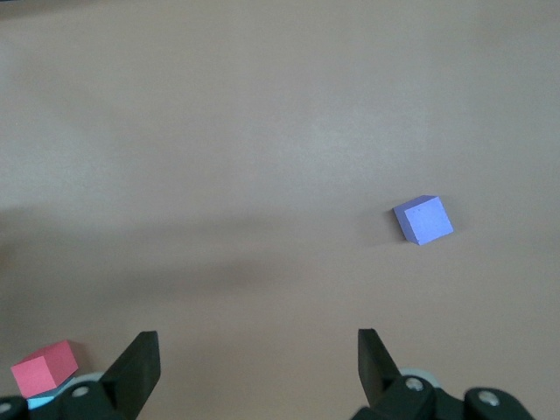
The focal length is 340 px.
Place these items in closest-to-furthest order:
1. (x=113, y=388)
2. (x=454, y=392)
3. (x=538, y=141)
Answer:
(x=113, y=388) → (x=538, y=141) → (x=454, y=392)

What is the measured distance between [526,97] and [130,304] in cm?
77.0

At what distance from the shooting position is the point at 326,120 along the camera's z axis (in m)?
0.568

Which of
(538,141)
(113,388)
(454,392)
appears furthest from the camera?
(454,392)

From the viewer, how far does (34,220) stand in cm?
59.7

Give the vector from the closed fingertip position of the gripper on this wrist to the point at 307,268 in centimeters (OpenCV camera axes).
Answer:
(5.5, 4.0, 43.1)

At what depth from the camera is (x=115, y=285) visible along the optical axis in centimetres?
60.7

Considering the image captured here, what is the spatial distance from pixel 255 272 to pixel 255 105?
28.7cm

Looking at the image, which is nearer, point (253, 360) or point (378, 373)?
point (378, 373)

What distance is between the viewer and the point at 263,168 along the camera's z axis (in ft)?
1.898

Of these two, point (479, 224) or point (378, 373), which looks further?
point (479, 224)

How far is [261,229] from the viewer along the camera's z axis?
59.0 centimetres

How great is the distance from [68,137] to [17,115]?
94 mm

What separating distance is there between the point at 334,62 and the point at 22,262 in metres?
0.653

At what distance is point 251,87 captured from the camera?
0.565m

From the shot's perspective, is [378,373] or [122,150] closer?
[378,373]

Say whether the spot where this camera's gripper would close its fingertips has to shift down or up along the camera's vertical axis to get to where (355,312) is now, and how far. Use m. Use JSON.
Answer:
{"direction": "down", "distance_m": 0.121}

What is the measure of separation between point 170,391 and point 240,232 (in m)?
0.330

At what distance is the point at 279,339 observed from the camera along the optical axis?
0.610 meters

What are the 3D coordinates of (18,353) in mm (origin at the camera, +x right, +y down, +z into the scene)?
(-490, 265, 625)

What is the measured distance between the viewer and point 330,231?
587 millimetres

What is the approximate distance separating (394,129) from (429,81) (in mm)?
95

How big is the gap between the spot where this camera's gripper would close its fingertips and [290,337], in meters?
0.476

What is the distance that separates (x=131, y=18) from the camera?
21.99 inches

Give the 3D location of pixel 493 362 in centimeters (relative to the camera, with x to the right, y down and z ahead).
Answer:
(38.0, 27.3, 60.4)

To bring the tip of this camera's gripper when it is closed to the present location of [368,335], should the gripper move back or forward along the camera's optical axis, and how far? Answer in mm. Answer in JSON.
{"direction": "back", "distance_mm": 23}

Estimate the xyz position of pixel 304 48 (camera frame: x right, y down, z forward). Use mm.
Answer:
(36, -269, 557)
